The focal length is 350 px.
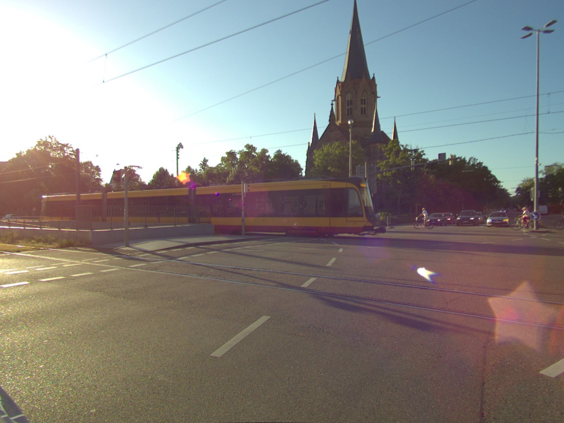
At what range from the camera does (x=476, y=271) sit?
8.23 metres

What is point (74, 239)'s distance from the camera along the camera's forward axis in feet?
53.9

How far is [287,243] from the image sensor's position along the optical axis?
53.1 feet

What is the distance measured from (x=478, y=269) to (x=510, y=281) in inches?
54.7

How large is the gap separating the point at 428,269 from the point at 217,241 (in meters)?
10.1

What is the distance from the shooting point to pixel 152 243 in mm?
15807

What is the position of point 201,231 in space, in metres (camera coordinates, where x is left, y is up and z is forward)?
(5.00, -1.19, 21.78)

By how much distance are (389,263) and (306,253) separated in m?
3.24

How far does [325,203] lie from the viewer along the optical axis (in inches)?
879

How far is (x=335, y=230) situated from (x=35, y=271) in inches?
553

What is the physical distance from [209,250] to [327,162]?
55.5 meters

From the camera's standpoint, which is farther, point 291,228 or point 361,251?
point 291,228

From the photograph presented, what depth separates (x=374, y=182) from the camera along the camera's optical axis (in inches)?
764

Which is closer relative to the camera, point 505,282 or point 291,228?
point 505,282

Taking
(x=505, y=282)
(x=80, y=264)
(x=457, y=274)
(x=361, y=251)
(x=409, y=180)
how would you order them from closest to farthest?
(x=505, y=282) → (x=457, y=274) → (x=80, y=264) → (x=361, y=251) → (x=409, y=180)

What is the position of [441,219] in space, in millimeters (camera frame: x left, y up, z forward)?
(-17844, -902, 40041)

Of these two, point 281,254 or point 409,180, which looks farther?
point 409,180

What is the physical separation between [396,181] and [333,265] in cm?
4981

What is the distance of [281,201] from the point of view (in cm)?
2405

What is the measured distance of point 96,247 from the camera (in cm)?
1531

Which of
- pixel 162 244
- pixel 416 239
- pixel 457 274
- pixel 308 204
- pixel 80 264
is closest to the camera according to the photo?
pixel 457 274

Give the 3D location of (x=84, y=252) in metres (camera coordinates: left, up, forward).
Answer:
(7.88, -1.58, 13.71)

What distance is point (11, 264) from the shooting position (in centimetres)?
1074
